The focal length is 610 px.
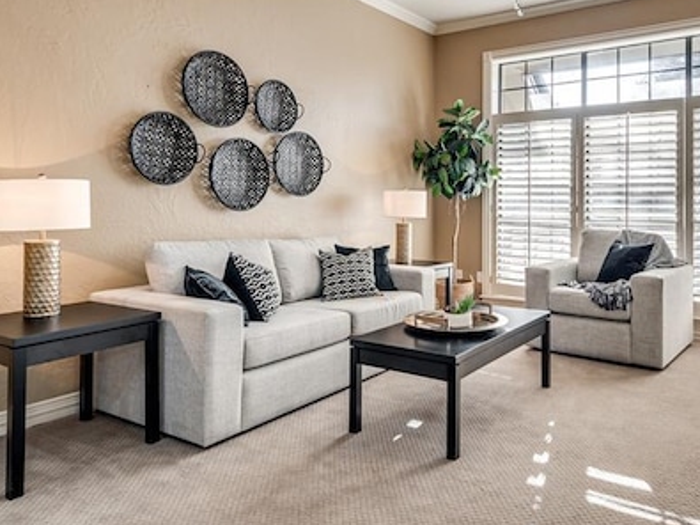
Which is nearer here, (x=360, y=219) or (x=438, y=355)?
(x=438, y=355)

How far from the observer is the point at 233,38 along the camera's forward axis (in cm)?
413

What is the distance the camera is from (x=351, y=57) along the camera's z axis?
5148 millimetres

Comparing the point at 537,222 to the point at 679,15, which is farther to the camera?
the point at 537,222

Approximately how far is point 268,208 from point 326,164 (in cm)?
74

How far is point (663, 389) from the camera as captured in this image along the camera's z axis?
3.56 m

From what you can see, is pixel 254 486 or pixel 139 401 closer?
pixel 254 486

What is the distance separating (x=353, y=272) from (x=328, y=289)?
0.69ft

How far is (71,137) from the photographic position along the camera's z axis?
11.1ft

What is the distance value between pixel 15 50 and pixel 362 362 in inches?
90.8

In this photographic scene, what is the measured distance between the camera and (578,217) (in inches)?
211

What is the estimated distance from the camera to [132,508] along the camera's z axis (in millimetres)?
2434

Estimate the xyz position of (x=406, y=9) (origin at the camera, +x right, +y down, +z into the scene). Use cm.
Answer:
(55, -246, 565)

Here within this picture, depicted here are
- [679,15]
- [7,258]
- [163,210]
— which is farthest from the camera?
[679,15]

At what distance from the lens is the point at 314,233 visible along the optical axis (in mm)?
4920

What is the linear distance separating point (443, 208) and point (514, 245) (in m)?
0.88

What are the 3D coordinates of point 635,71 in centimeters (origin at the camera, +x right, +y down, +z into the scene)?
(253, -169, 499)

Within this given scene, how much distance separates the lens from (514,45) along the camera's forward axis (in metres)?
5.60

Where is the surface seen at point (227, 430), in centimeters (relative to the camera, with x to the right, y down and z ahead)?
(-56, 77, 301)

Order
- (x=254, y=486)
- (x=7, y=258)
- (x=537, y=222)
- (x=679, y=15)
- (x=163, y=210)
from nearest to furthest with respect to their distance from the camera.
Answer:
(x=254, y=486) → (x=7, y=258) → (x=163, y=210) → (x=679, y=15) → (x=537, y=222)

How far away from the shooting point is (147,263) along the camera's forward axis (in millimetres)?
3466

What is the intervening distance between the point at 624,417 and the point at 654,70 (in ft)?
10.7

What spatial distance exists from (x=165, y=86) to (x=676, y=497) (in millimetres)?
3426
